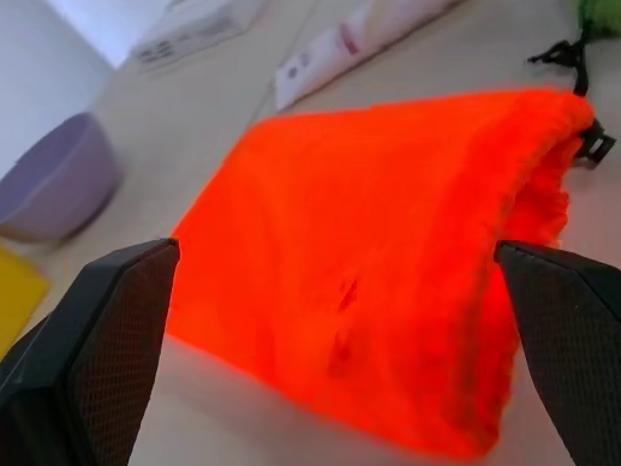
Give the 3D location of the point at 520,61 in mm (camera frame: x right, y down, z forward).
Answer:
(104, -85, 235)

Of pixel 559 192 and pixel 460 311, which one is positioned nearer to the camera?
pixel 460 311

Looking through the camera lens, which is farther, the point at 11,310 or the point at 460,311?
the point at 11,310

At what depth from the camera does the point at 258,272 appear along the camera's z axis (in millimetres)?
207

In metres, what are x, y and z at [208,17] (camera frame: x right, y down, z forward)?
(-0.110, -0.234, 0.502)

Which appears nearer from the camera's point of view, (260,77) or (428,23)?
(428,23)

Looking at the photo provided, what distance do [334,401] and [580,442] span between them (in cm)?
8.6

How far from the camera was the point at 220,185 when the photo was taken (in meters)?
0.265

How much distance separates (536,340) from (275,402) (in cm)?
12.5

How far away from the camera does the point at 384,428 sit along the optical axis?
0.142 meters

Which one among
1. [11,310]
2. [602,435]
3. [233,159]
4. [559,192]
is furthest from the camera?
[11,310]

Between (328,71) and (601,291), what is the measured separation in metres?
0.286

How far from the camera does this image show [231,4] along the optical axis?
48.5 cm

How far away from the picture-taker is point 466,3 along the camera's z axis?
30.0 cm

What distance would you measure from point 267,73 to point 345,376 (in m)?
0.317

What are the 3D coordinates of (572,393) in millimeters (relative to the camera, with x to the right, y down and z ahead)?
(42, 26, 77)

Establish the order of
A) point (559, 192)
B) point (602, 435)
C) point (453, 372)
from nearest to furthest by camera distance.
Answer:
point (602, 435) → point (453, 372) → point (559, 192)

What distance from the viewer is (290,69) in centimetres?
36.6

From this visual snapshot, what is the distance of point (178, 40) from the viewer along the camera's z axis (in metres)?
0.545

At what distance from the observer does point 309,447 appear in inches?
6.71

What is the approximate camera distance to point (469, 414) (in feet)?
0.415

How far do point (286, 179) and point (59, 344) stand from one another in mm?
174

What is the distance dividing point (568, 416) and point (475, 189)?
83mm
